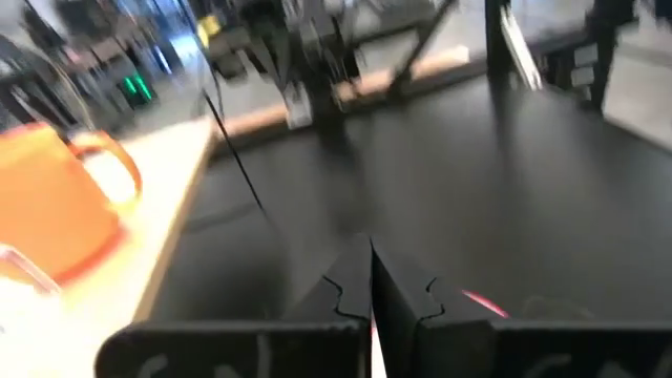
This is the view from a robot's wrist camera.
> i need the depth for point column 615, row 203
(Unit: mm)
343mm.
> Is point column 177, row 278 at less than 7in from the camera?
No.
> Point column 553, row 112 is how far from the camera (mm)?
507mm.
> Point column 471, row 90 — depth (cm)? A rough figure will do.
64cm.
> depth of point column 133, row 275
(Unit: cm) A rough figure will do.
23cm.
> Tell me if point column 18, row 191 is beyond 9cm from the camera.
Yes.
